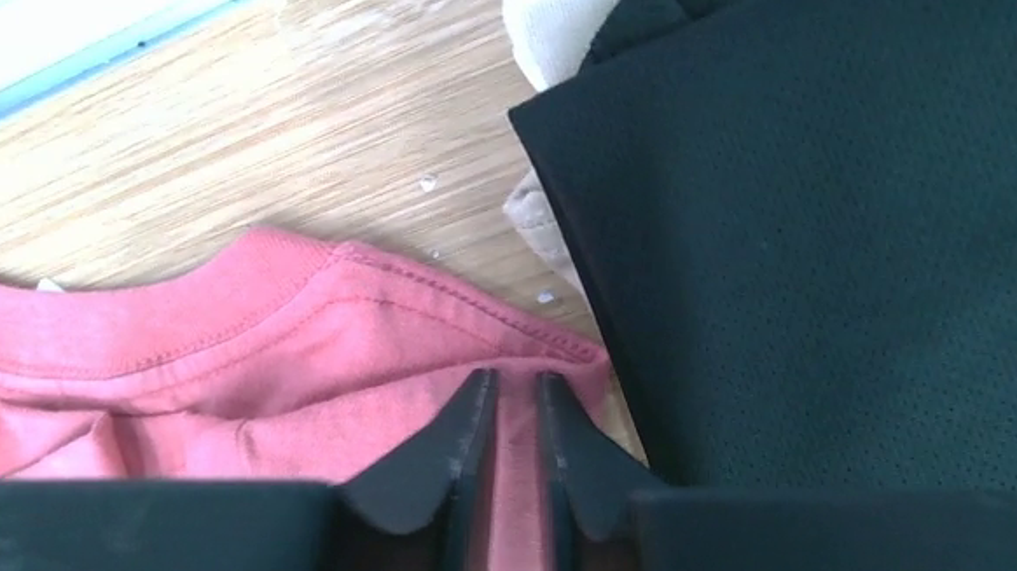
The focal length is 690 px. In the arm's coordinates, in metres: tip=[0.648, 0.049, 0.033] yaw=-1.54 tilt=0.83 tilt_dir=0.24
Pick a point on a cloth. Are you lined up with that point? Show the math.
Cloth: pixel (296, 357)
Going straight down, the gripper lands at: (513, 384)
Offset right in the picture ~ -0.055 m
Offset up in the picture ~ 0.004 m
Picture right, in the arm's axes = (cos(yaw), sin(yaw)) = (cos(-1.54), sin(-1.54)) = (0.031, -1.000)
Picture up, in the arm's axes = (-sin(yaw), cos(yaw)) = (1.000, 0.031)
Move = offset right * picture right + offset up * picture up = -0.055 * (0.031, -1.000) + 0.004 * (1.000, 0.031) = (0.002, 0.055) m
New position = tip + move = (0.648, 0.049) + (0.002, 0.055) = (0.650, 0.104) m
Distance to move = sqrt(0.002**2 + 0.055**2) = 0.055 m
Lined up (within 0.02 m)? 0.055 >= 0.02, so no
